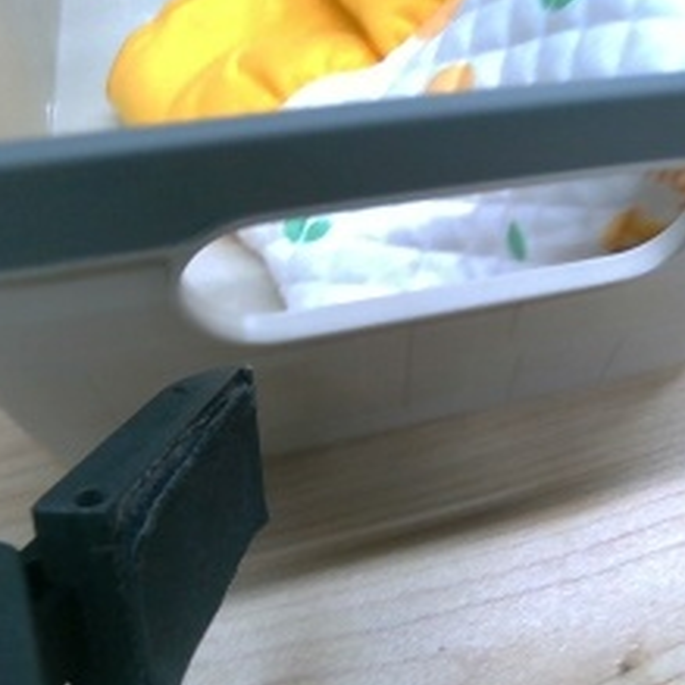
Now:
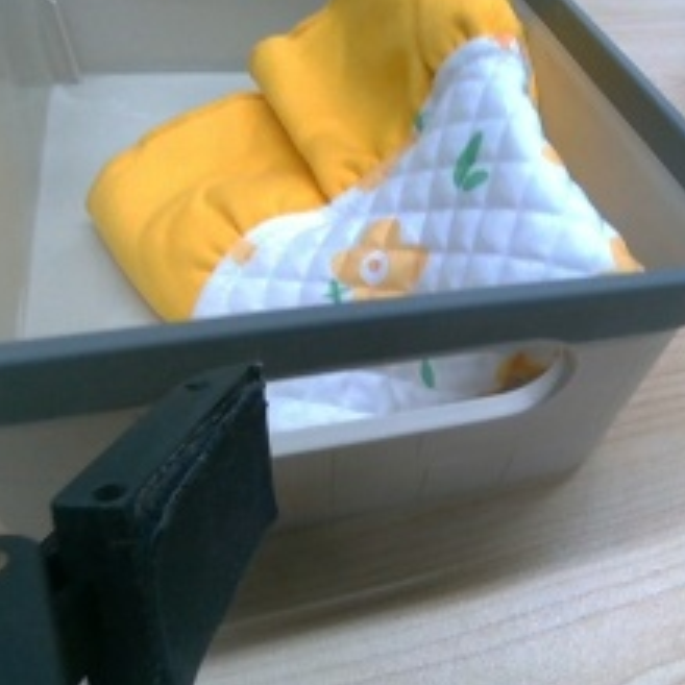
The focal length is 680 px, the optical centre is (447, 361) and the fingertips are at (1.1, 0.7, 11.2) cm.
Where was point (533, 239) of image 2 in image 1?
[653, 52]
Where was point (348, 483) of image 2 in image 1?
[427, 373]
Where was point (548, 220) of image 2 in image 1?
[672, 27]
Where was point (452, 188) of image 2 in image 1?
[538, 9]
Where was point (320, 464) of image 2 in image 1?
[394, 345]
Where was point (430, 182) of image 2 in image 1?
[508, 10]
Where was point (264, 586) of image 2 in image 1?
[331, 504]
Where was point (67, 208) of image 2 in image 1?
[86, 101]
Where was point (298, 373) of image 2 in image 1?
[358, 203]
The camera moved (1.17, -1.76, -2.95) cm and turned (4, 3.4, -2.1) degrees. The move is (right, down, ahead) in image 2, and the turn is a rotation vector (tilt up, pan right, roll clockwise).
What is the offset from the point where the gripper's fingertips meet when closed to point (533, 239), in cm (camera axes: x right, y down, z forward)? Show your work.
In image 1: (653, 52)
Lens distortion: small
Without the rotation = (653, 52) rotated by (-4, -3.4, 2.1) degrees = (614, 119)
Disparity in y = 119 − 239 = -120 px
Pixels from centre = 119 − 361 = -242 px
Depth = (focal length × move down − pixels from centre × move ahead) ÷ disparity = (680 × (-1.76) − (-242) × (-2.95)) ÷ (-120) = (-1196.8 − 713.9) ÷ (-120) = -1910.7 ÷ (-120) = 15.9 cm
Right of the camera = (x − centre x) × depth ÷ focal length = (533 − 447) × 15.9 ÷ 680 = 2.0 cm
Down from the camera = (y − centre y) × depth ÷ focal length = (239 − 361) × 15.9 ÷ 680 = -2.9 cm
From the fingertips = (right, down, depth) − fingertips = (2.0, -2.9, 15.9) − (1.1, 0.7, 11.2) = (0.9, -3.6, 4.7) cm
Would closing now pinch that exact spot? no
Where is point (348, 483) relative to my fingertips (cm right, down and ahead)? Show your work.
In image 1: (427, 373)
Lens distortion: small
Without the rotation = (427, 373) rotated by (-4, -3.4, 2.1) degrees = (385, 419)
Disparity in y = 419 − 483 = -64 px
Pixels from centre = 419 − 361 = 58 px
Depth = (focal length × move down − pixels from centre × move ahead) ÷ disparity = (680 × (-1.76) − 58 × (-2.95)) ÷ (-64) = (-1196.8 − (-171.1)) ÷ (-64) = -1025.7 ÷ (-64) = 16.0 cm
Right of the camera = (x − centre x) × depth ÷ focal length = (348 − 447) × 16.0 ÷ 680 = -2.3 cm
Down from the camera = (y − centre y) × depth ÷ focal length = (483 − 361) × 16.0 ÷ 680 = 2.9 cm
From the fingertips = (right, down, depth) − fingertips = (-2.3, 2.9, 16.0) − (1.1, 0.7, 11.2) = (-3.4, 2.2, 4.8) cm
Would closing now pinch that exact spot? no
